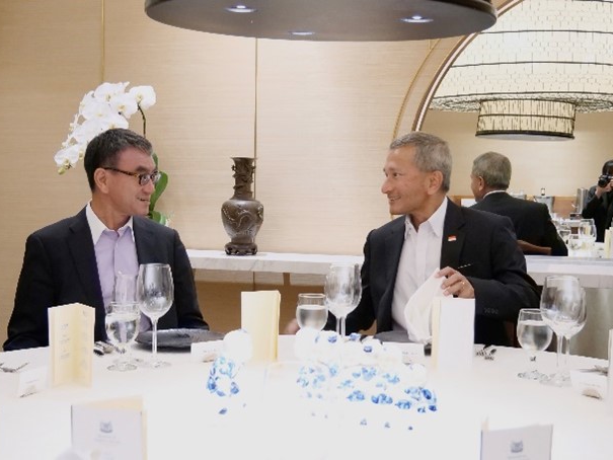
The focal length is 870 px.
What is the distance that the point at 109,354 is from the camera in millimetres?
2321

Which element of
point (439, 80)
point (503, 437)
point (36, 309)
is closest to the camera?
point (503, 437)

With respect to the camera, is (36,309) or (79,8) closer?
(36,309)

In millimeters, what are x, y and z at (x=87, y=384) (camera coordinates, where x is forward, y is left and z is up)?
(1972, 497, -351)

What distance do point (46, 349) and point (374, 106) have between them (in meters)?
2.36

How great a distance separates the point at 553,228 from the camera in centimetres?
495

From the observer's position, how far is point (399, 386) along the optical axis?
1.72 m

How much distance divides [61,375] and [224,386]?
1.57ft

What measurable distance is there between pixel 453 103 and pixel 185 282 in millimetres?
1758

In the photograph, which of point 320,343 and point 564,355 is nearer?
point 320,343

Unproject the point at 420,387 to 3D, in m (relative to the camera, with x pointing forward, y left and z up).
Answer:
(1.70, -0.22, -0.30)

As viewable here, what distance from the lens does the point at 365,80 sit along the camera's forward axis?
430 centimetres

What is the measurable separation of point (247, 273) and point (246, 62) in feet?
3.51

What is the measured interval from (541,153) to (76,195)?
2662mm

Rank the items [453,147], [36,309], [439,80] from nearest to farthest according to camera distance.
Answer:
[36,309]
[439,80]
[453,147]

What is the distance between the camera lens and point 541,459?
4.27 ft

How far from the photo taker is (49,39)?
4.61 m

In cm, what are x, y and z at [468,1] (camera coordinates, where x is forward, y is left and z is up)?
(186, -34, 48)

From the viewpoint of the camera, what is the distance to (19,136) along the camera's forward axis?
466 cm

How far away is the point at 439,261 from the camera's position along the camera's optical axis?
3213mm

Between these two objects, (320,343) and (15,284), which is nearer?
(320,343)

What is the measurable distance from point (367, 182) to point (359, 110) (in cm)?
36

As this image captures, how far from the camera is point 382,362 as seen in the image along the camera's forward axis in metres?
1.72
